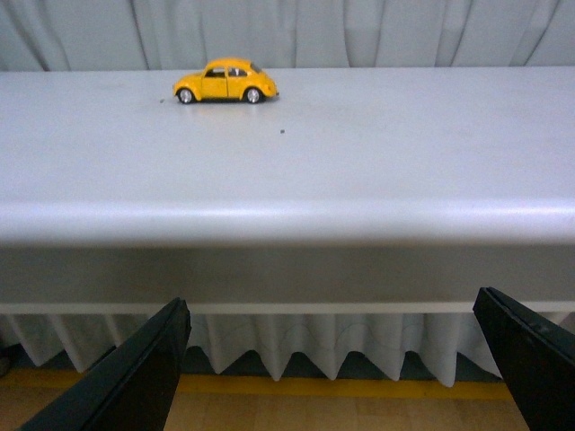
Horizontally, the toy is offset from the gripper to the left.
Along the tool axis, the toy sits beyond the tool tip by 37 centimetres.
